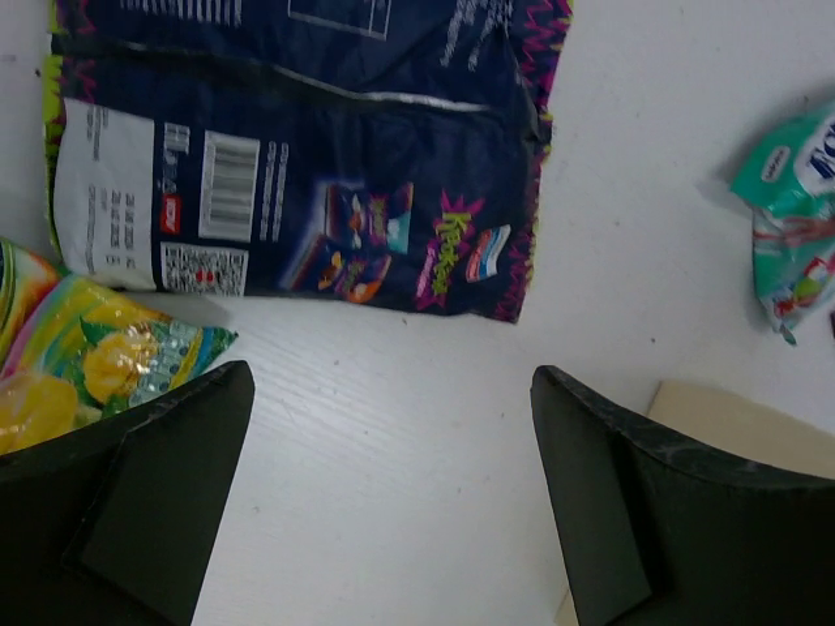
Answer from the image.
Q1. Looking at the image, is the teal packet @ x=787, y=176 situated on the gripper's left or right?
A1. right

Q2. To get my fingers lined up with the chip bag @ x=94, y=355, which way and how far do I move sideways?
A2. left 117 mm

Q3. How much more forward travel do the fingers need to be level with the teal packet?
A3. 177 mm

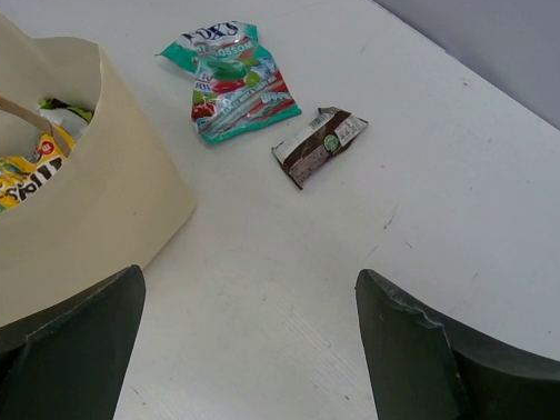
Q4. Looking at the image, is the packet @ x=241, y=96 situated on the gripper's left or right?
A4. left

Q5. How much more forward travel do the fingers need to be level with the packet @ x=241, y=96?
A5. 362 mm

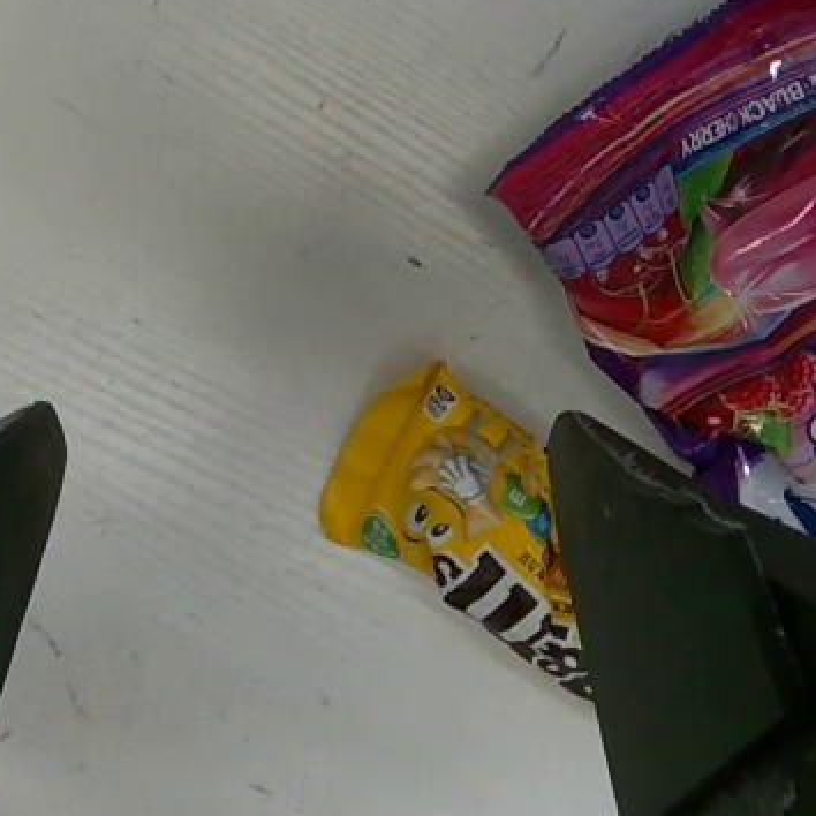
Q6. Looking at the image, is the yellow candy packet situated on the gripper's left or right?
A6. right

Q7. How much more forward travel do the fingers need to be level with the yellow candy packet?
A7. 39 mm

